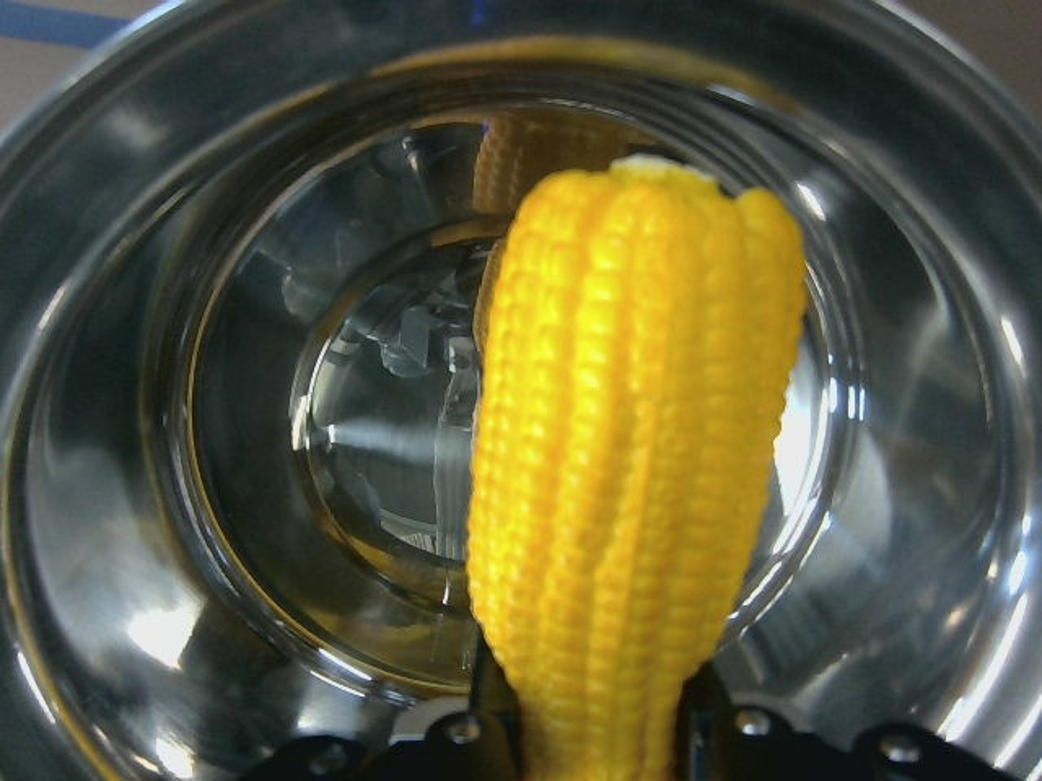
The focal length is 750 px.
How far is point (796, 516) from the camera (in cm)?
22.7
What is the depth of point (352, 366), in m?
0.22
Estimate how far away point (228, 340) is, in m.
0.19
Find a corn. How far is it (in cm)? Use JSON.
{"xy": [648, 293], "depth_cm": 10.9}
